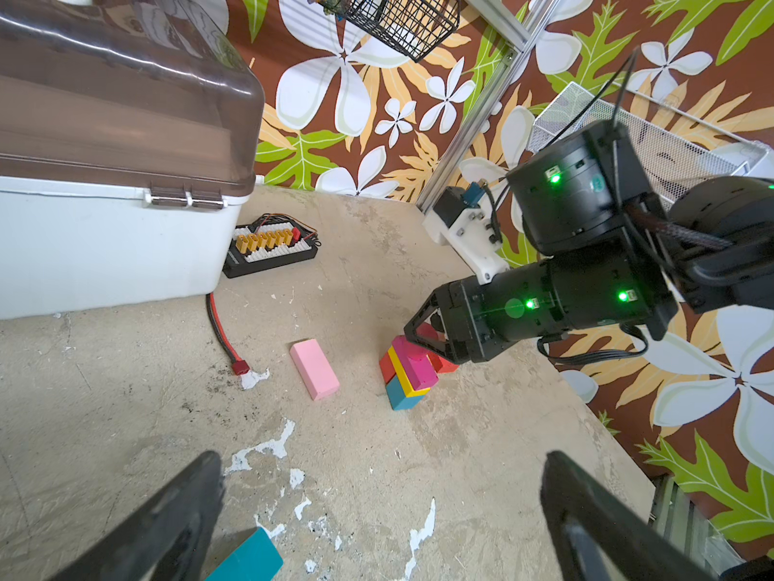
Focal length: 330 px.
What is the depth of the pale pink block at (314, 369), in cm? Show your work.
Actual size ≈ 6.3 cm
Opposite edges: (301, 342), (328, 395)
Size in pixels = √((328 − 301)² + (395 − 342)²) = 59 px
Distance = focal length × actual size ÷ size in pixels = 330 × 6.3 ÷ 59 = 35.2 cm
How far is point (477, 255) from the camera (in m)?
0.299
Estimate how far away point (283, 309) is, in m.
0.402
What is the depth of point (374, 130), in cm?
65.6
